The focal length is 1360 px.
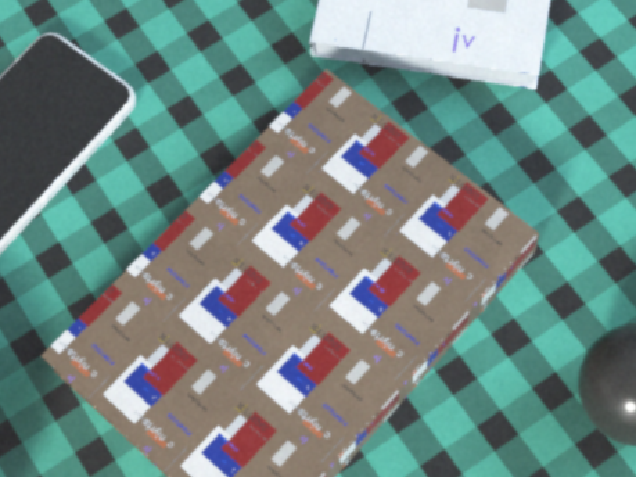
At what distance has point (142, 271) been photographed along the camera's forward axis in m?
0.660

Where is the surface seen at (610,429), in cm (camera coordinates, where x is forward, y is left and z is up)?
(61.0, -13.1, -8.5)

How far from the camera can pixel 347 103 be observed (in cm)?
68.7

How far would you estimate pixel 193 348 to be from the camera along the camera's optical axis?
2.113 ft

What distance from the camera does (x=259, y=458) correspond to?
0.623 metres

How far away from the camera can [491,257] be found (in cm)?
65.2

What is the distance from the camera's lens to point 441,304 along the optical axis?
64.5cm

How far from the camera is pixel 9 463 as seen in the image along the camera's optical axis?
655mm

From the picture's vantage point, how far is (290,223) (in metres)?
0.665

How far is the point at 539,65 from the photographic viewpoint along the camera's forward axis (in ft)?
2.295
